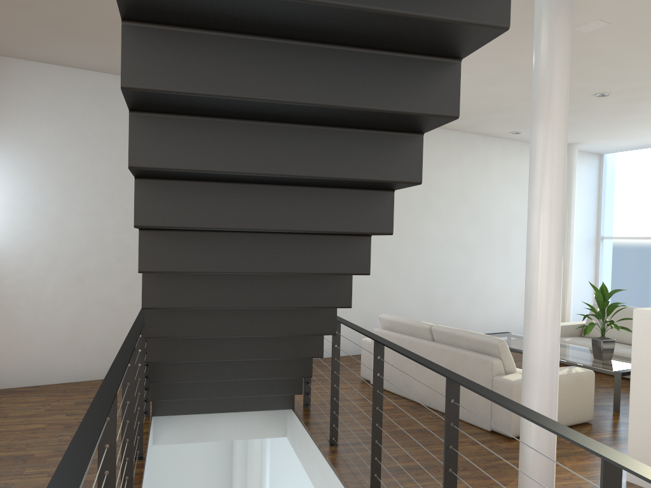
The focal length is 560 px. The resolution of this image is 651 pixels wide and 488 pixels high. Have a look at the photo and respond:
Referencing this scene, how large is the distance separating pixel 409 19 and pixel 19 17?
9.63ft

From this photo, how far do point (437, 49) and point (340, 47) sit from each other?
0.86 ft

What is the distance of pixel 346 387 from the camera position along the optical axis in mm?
4383

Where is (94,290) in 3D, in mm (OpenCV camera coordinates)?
(-1807, 245, 4408)

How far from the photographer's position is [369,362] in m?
4.55

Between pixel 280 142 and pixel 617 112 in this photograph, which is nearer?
pixel 280 142

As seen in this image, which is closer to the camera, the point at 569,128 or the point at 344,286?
the point at 344,286

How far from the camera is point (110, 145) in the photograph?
4.43 metres

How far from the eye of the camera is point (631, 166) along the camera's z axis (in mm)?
7284

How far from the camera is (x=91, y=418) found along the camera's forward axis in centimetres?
130

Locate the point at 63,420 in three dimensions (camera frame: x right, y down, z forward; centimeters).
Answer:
(-160, 99, 345)

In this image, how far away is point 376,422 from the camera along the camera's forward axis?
2487mm

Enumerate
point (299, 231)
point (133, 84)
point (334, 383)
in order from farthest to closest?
1. point (334, 383)
2. point (299, 231)
3. point (133, 84)

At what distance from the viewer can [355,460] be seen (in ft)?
9.57

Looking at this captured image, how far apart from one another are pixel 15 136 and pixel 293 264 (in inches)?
116

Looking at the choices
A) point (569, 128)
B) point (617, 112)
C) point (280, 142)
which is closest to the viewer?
point (280, 142)

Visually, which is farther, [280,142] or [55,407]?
[55,407]

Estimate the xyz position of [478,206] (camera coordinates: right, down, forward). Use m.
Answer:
(1.76, -0.60, 6.48)

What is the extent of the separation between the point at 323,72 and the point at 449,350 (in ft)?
8.55

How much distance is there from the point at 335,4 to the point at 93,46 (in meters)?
3.09

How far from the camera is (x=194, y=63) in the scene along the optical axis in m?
1.43

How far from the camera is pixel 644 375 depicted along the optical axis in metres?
2.68

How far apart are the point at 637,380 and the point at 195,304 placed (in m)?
2.11
